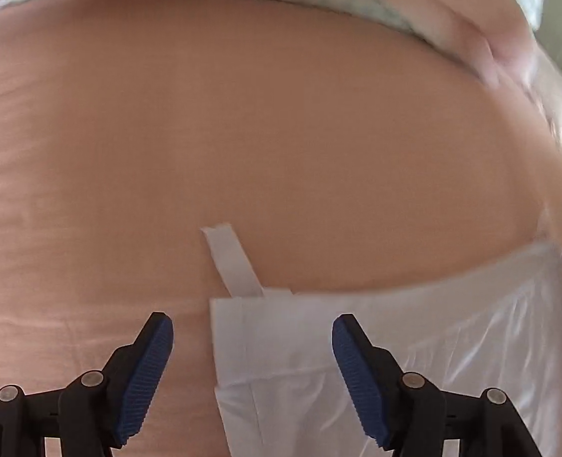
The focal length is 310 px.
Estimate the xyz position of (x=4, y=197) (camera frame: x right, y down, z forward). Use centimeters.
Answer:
(-14.8, -1.8, 11.5)

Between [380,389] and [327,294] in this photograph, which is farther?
[327,294]

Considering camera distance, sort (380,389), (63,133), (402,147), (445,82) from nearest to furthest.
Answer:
(380,389) < (63,133) < (402,147) < (445,82)

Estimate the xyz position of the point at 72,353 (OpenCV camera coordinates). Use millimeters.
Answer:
(-87, 53, 100)

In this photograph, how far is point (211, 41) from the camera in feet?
0.641

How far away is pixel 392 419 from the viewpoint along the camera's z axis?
0.063m

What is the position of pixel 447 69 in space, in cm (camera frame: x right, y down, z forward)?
(19.1, -17.7, 27.3)

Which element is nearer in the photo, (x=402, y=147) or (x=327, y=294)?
(x=327, y=294)

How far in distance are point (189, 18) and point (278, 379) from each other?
0.871 ft

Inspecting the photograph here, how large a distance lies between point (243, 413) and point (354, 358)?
57 mm

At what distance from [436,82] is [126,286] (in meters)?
0.306

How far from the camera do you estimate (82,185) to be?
5.11 inches

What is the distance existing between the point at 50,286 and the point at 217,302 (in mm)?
78

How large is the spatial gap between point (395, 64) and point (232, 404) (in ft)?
0.946

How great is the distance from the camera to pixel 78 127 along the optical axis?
0.464ft

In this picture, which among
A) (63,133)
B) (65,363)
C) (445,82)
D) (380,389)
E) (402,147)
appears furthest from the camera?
(445,82)

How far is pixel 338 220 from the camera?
156mm

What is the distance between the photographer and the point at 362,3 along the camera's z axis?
0.239 meters

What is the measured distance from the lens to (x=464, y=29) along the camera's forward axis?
236 mm

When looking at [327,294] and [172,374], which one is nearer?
[172,374]

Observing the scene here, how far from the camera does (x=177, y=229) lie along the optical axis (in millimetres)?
134

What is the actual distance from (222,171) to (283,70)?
9.9 centimetres

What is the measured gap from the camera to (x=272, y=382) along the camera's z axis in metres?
0.118
